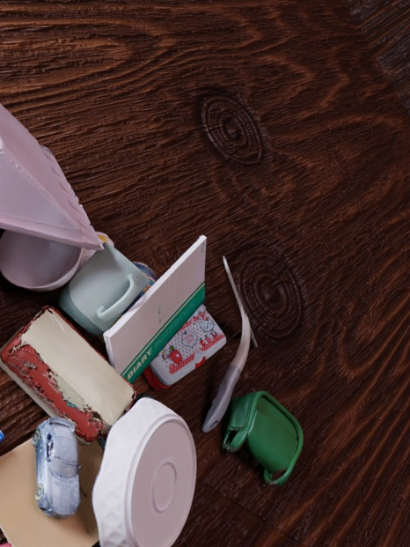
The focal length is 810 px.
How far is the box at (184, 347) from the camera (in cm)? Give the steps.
Opposite edges: (215, 320), (154, 389)
Physical span ≈ 14.2 cm
Apparent span = sqrt((215 - 154)^2 + (389 - 320)^2) = 92 px
Depth = focal length * physical span / apparent span = 810 * 14.2 / 92 = 125.0 cm
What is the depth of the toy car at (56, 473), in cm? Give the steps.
Opposite edges: (54, 417), (59, 518)
Physical span ≈ 12.0 cm
Apparent span = sqrt((59 - 54)^2 + (518 - 417)^2) = 101 px
Depth = focal length * physical span / apparent span = 810 * 12.0 / 101 = 96.2 cm
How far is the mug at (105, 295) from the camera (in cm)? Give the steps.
Opposite edges: (131, 260), (74, 321)
Physical span ≈ 11.0 cm
Apparent span = sqrt((131 - 74)^2 + (321 - 260)^2) = 83 px
Depth = focal length * physical span / apparent span = 810 * 11.0 / 83 = 107.3 cm
